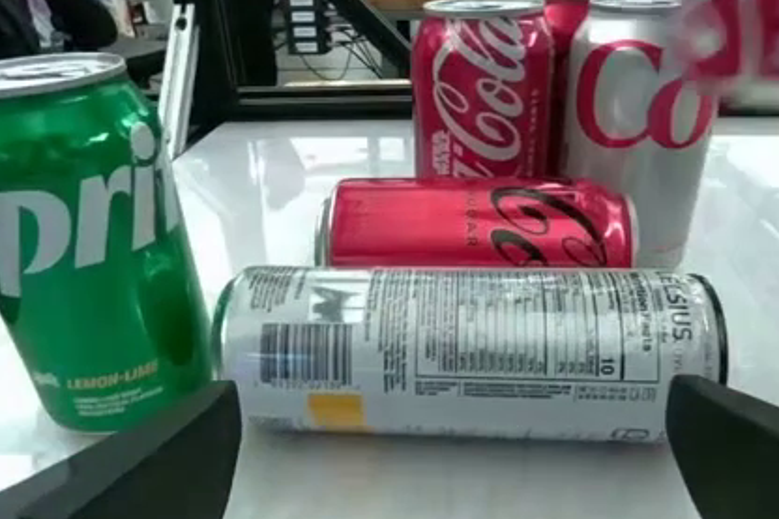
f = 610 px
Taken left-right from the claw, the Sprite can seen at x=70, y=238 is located 10.5 centimeters to the left.
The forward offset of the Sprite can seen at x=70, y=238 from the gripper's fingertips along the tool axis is 7.8 centimeters.
